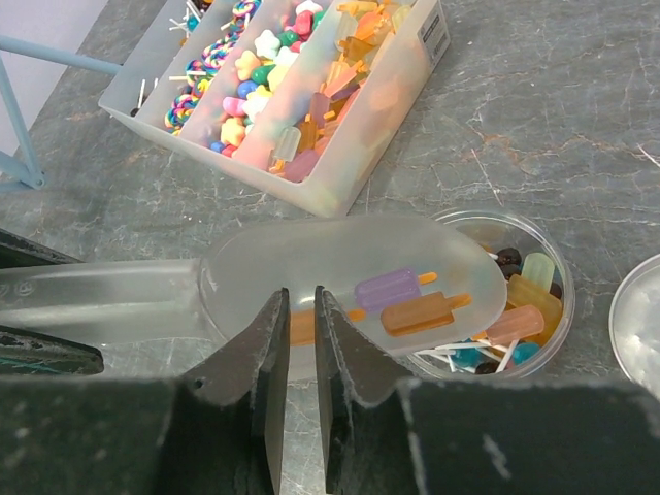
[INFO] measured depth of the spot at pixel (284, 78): 326 mm
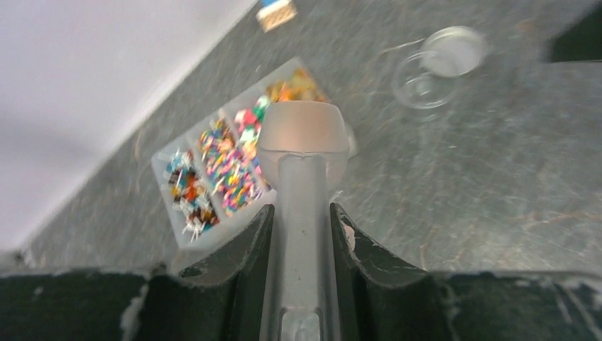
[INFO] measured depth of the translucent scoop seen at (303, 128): 179 mm
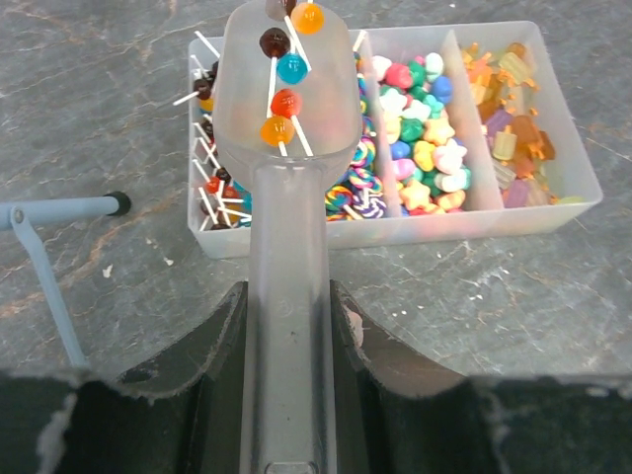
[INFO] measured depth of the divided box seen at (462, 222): 311 mm
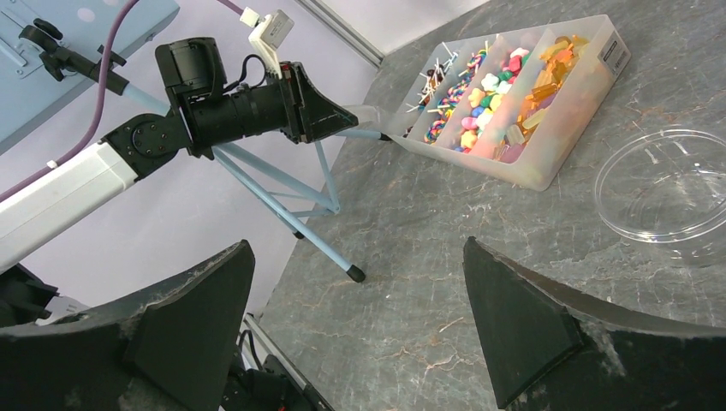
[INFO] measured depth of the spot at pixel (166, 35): 747 mm
